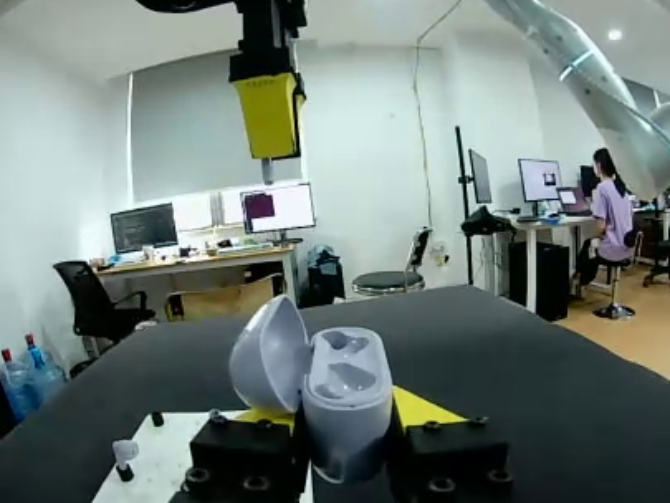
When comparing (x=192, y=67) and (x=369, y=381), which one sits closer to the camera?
(x=369, y=381)

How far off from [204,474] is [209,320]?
0.613 metres

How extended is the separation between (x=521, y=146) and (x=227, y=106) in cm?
268.5

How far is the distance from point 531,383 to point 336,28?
3.058 metres

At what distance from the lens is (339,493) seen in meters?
0.183

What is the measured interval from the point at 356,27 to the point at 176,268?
240.3cm

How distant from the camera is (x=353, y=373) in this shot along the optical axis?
0.093 m

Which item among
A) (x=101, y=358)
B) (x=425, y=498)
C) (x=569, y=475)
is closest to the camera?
(x=425, y=498)

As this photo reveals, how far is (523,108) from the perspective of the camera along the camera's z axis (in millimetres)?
2765

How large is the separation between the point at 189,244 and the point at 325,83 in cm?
181.4

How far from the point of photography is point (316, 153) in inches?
112.16

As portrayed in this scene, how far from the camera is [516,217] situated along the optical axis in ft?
7.345

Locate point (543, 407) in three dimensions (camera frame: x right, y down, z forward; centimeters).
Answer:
(17.3, 13.0, 23.1)

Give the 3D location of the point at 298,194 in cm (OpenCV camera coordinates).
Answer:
(-27.4, -42.9, 259.3)

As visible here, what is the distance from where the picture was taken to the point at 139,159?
2.775 m

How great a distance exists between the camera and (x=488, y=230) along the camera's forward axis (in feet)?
6.986

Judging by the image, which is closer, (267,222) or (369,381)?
(369,381)

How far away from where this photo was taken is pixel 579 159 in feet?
9.274

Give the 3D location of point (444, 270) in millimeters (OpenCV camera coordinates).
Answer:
(977, 169, 3017)

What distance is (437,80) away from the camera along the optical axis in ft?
9.352

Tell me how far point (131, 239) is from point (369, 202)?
2044mm

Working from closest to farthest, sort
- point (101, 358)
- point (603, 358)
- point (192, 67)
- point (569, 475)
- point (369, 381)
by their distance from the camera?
point (369, 381) → point (569, 475) → point (603, 358) → point (101, 358) → point (192, 67)
